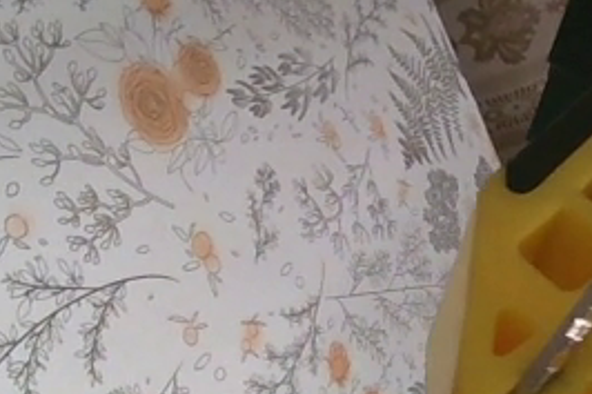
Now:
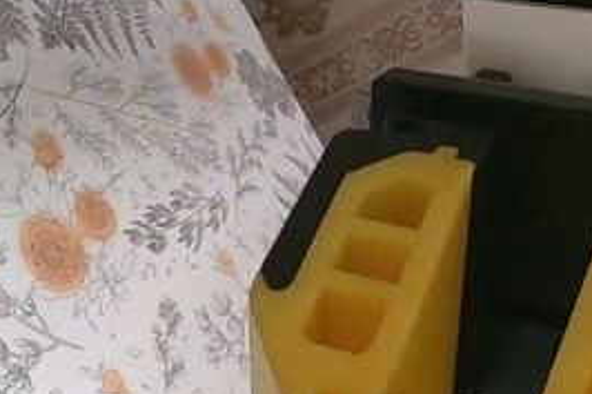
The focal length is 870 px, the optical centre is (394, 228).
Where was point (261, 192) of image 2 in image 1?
[374, 66]
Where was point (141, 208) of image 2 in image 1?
[247, 68]
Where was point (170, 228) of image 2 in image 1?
[275, 92]
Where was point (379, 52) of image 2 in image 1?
out of view
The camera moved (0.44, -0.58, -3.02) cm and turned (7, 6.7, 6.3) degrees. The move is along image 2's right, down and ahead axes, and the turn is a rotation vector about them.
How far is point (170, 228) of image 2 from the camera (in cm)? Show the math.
In image 1: (275, 92)
Lens distortion: small
With the camera's turn undone = (275, 92) rotated by (-7, -6.7, -6.3) degrees = (162, 217)
Parallax in y = 217 - 228 = -11 px
Pixels from centre = 217 - 228 = -11 px
Depth = (focal length × move down - pixels from centre × move ahead) / parallax = (870 × (-0.58) - (-11) × (-3.02)) / (-11) = (-504.6 - 33.22) / (-11) = -537.82 / (-11) = 48.9 cm
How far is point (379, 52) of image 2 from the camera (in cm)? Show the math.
In image 1: out of view, so can't triangulate
Depth by eye ≈ 74.5 cm
